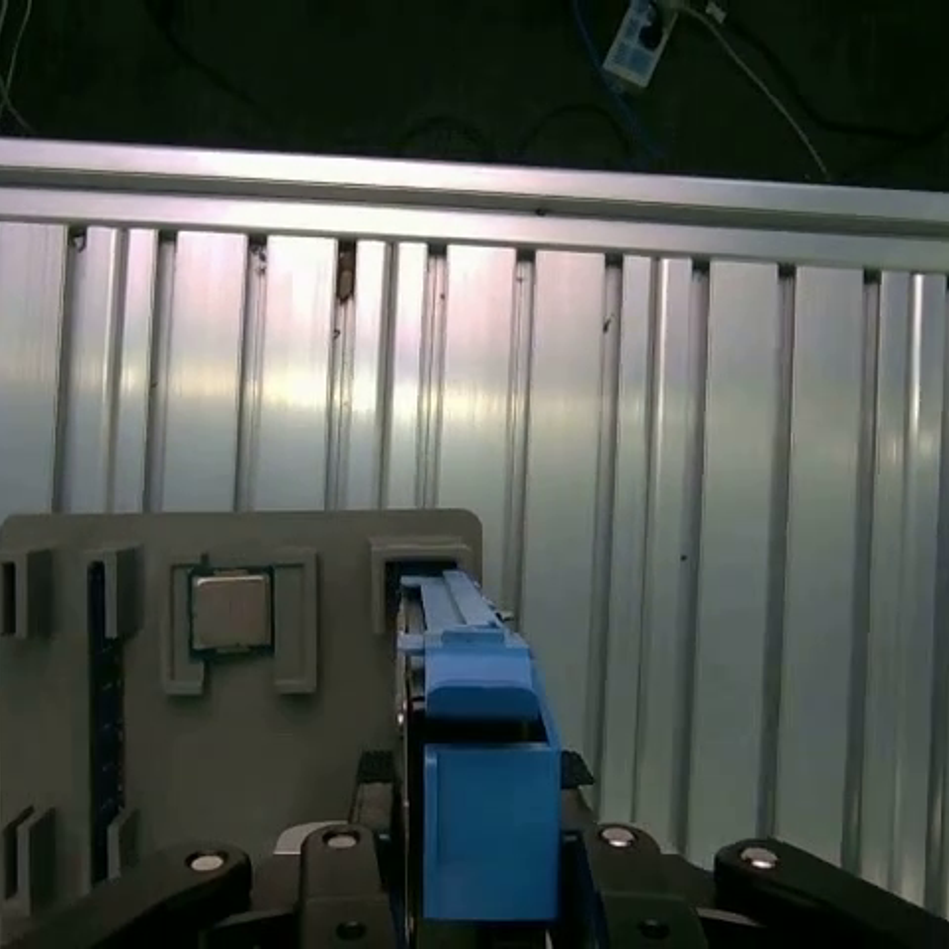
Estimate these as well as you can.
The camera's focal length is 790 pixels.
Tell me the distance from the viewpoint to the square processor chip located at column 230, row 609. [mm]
328 mm
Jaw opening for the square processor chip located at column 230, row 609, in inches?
1.3 in
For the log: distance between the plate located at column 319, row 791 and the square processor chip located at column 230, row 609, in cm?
8.8 cm
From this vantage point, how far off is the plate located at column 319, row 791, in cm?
33.5 cm
